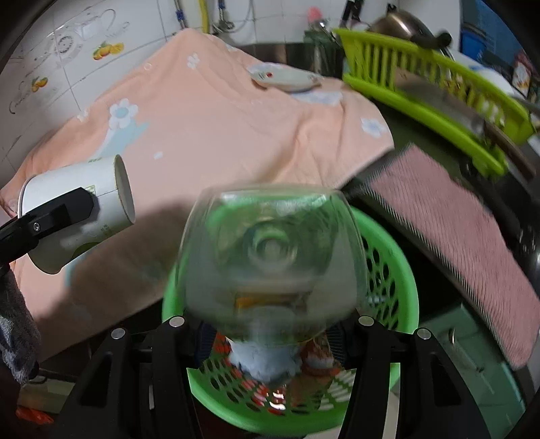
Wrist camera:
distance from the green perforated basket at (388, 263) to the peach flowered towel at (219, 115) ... 37 centimetres.
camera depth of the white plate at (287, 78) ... 46 centimetres.
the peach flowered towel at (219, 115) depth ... 35 centimetres.
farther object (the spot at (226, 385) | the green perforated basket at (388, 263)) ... The green perforated basket at (388, 263).
